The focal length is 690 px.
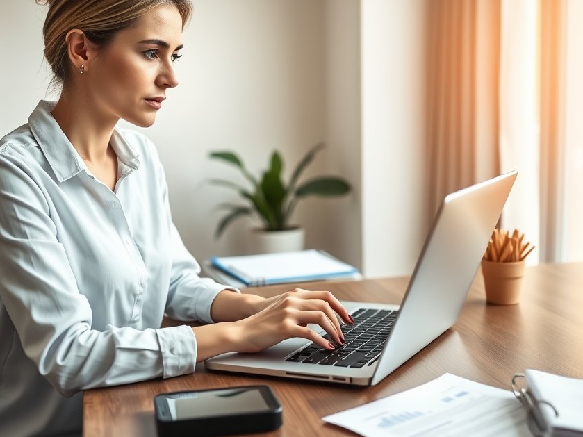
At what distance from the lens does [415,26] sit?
10.3 feet

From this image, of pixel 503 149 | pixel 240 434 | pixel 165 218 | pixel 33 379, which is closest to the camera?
pixel 240 434

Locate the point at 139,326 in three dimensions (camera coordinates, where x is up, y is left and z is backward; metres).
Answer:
(-0.19, 0.27, -1.23)

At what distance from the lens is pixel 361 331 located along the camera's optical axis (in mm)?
1096

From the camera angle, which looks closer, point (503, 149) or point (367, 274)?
point (503, 149)

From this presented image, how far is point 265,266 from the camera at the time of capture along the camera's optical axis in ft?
5.61

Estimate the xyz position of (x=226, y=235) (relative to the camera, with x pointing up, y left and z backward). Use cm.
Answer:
(-9, 35, -371)

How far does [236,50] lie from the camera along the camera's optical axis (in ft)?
11.8

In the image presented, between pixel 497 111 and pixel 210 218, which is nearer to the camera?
pixel 497 111

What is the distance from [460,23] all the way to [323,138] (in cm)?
105

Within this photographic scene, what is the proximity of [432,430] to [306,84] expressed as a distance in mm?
3103

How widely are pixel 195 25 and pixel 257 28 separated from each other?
324mm

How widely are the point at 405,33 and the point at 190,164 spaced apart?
1.28 m

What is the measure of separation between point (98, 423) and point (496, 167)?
234 centimetres

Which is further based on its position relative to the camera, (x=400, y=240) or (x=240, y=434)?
(x=400, y=240)

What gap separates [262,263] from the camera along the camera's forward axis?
1.75 m

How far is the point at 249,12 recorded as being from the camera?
3.58m

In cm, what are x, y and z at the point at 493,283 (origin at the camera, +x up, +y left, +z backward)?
(-12, -37, -128)

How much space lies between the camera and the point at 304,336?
983mm

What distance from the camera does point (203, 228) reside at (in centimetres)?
368

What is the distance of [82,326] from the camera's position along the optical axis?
0.97 metres

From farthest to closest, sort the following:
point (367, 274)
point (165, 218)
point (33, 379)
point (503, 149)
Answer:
point (367, 274), point (503, 149), point (165, 218), point (33, 379)

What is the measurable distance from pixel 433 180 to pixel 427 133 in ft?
0.76
